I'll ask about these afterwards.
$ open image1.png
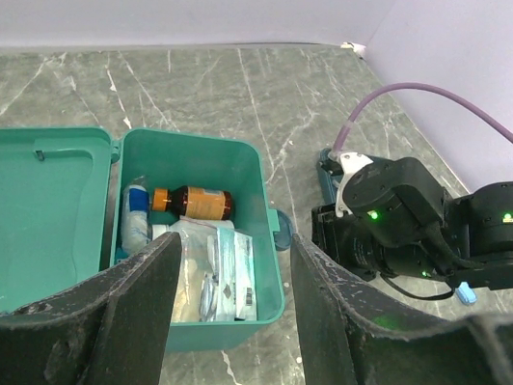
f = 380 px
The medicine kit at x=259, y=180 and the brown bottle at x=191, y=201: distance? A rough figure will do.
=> That's roughly 10cm.
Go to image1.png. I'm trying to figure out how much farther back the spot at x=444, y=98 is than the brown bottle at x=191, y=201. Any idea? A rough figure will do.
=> I'd say 36cm.
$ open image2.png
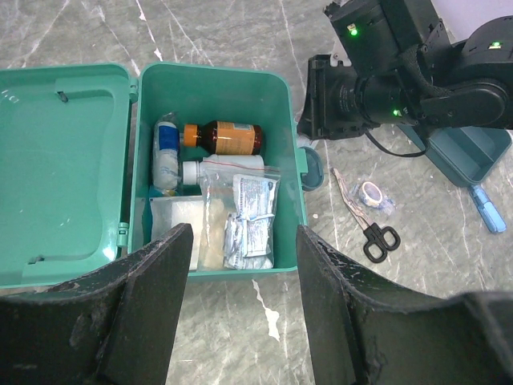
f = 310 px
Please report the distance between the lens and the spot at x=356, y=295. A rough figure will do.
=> 7cm.
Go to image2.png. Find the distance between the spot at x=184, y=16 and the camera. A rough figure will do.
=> 51cm.
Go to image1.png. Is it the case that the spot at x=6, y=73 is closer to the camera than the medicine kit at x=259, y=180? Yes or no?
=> no
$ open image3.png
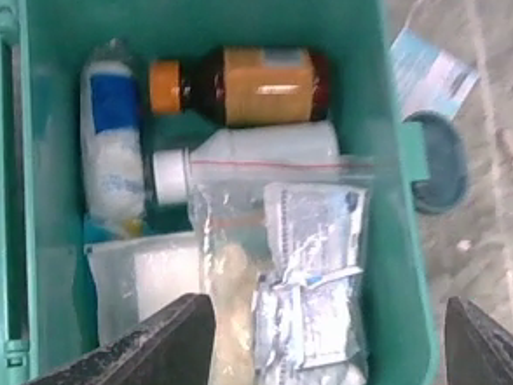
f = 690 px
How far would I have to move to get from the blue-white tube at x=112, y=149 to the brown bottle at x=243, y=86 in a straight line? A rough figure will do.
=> About 8cm, straight-line.
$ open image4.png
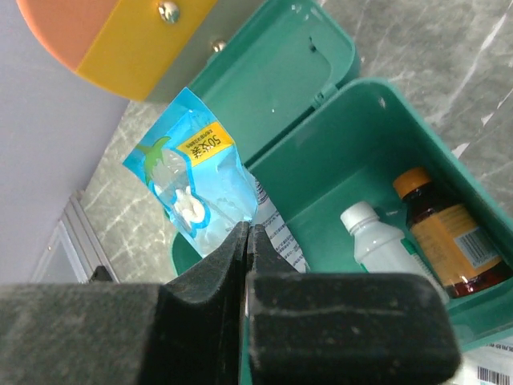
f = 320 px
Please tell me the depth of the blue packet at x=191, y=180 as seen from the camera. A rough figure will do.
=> I'd say 15cm.
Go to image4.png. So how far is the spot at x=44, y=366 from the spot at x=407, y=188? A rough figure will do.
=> My estimate is 26cm.
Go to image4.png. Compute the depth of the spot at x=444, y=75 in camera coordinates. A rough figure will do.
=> It's roughly 28cm from the lens.
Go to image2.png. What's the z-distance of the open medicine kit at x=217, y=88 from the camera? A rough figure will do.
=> 36cm, roughly.
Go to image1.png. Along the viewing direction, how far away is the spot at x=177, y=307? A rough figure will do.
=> The spot at x=177, y=307 sits about 37cm away.
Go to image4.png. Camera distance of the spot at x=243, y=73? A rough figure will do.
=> 33cm from the camera.
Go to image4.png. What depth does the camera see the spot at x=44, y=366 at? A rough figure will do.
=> About 3cm from the camera.
